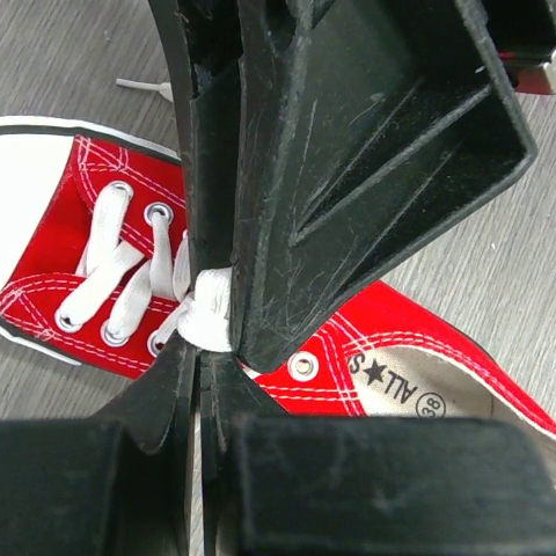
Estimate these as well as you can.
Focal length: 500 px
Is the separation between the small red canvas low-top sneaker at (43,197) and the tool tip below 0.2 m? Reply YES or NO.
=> YES
